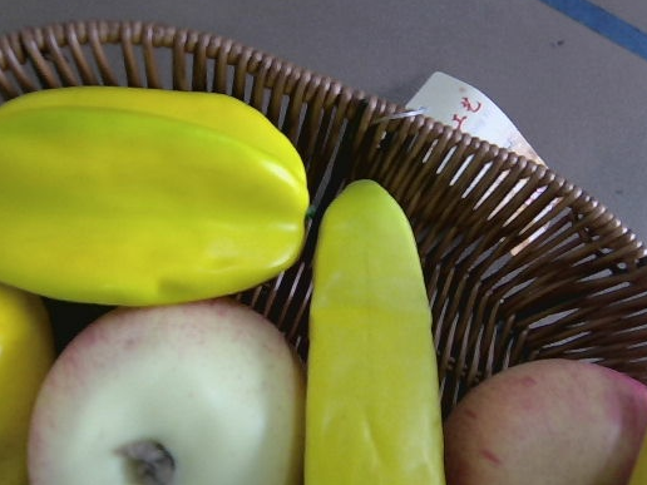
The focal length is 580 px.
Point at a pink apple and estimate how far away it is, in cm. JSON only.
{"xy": [166, 438], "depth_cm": 13.6}
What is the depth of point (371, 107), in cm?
17.7
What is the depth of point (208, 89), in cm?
18.3
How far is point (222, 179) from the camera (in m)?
0.150
